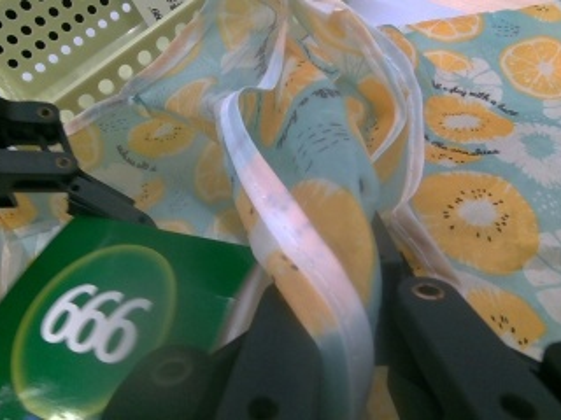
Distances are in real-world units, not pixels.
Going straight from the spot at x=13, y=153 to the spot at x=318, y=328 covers 12.1 cm.
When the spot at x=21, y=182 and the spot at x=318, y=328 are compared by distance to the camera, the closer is the spot at x=318, y=328.
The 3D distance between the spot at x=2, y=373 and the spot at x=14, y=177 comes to 5.8 cm.
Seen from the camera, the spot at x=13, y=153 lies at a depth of 13.0 cm.
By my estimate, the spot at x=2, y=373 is 11.3 cm from the camera.
